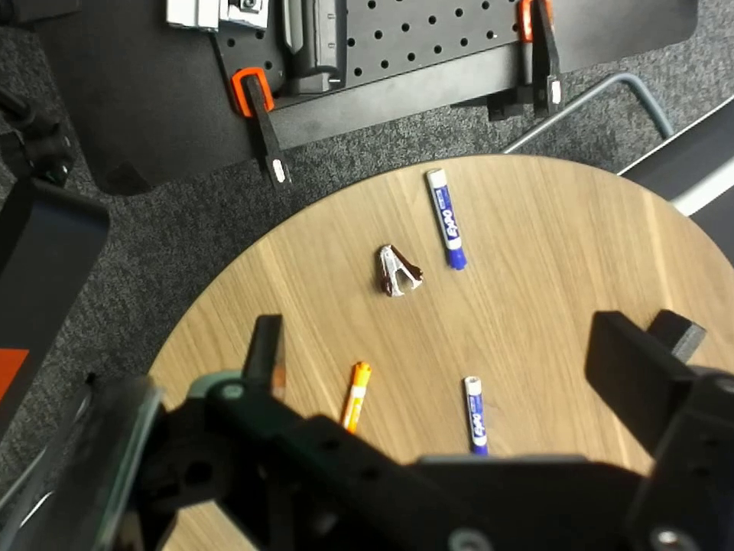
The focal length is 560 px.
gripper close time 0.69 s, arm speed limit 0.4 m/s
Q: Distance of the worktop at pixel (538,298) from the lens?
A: 706 millimeters
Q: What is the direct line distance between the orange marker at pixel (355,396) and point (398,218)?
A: 220 millimeters
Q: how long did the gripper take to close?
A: The gripper close time was 0.69 s.
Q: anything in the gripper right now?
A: No, the jaws are open and don't appear to be holding anything.
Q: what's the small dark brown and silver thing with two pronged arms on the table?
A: It looks like a staple remover.
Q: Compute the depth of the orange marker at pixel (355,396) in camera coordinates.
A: 678 millimeters
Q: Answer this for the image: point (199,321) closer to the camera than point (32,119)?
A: no
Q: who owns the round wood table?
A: Can't tell from the photo.
